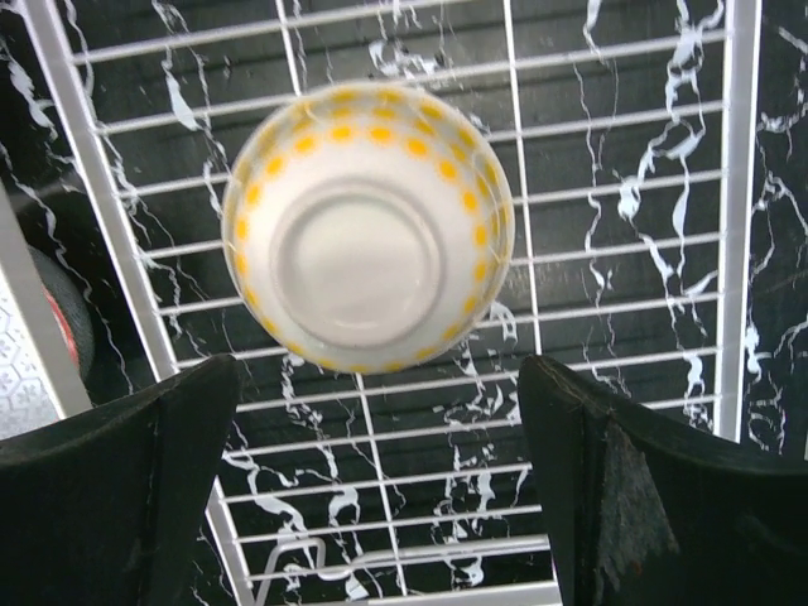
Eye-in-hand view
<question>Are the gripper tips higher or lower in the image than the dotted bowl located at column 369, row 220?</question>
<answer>lower</answer>
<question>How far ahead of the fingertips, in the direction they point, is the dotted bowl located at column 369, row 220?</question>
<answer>about 3.8 cm</answer>
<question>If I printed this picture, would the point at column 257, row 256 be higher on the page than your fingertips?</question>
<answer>yes</answer>
